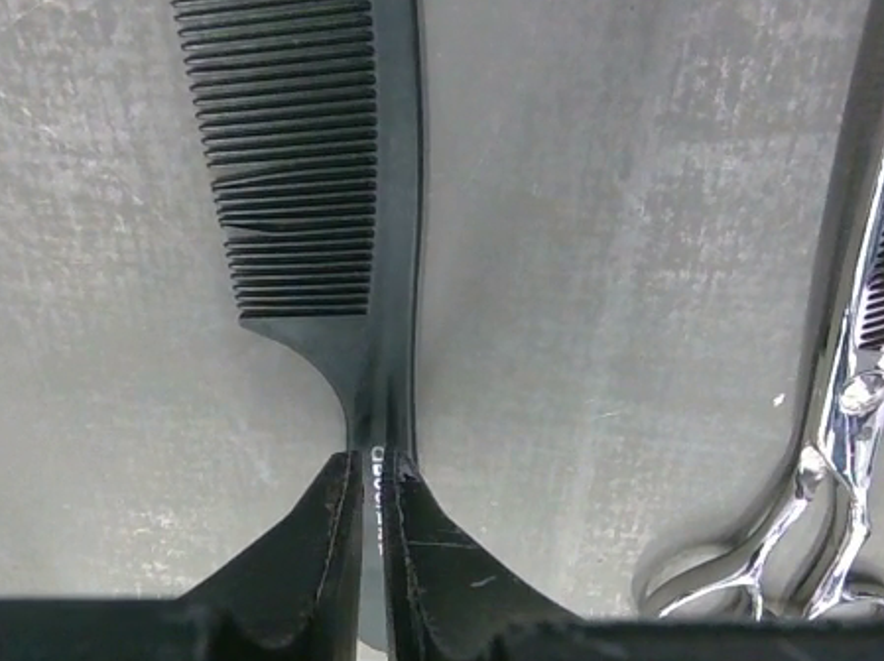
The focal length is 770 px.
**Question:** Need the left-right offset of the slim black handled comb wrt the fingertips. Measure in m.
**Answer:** left by 0.011 metres

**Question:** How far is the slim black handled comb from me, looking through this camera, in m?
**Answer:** 0.113 metres

